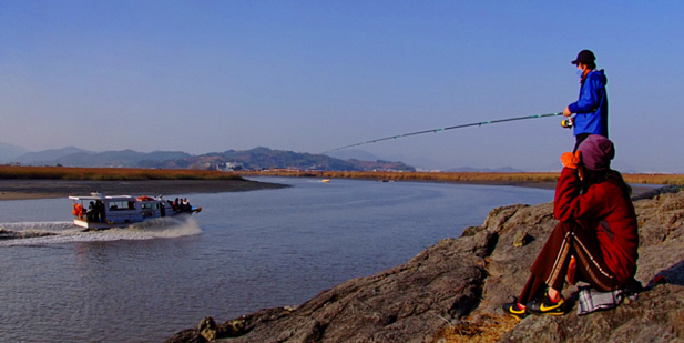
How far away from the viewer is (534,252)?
11.2 meters

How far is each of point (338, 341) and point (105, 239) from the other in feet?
81.1

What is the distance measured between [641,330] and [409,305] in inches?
147

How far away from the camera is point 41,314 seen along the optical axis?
14249 mm

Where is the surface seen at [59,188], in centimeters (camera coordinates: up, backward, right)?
(-202, -7096, -3432)

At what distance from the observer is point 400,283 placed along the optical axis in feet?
35.0

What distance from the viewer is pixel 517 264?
35.7 feet

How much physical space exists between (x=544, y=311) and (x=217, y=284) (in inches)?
504

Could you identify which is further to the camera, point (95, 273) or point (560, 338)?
point (95, 273)

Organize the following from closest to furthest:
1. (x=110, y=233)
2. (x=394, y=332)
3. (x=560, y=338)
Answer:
(x=560, y=338) → (x=394, y=332) → (x=110, y=233)

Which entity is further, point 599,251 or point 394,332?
point 394,332

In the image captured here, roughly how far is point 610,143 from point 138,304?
1247cm

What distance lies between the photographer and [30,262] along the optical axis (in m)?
22.0

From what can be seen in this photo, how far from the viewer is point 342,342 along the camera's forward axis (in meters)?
8.29

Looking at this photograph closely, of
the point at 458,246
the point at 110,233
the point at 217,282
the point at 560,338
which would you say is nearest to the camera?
the point at 560,338

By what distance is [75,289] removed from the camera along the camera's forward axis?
17387 millimetres

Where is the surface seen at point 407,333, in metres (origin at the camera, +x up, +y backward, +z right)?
(-2.19, -8.10, 0.87)

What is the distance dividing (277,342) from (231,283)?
32.1 feet

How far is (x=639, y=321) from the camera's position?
6.34 meters

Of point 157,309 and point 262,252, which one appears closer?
point 157,309

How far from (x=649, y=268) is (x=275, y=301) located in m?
9.11

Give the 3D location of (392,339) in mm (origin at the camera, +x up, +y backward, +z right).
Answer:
(-2226, -7960, 665)

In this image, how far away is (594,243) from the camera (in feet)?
21.8
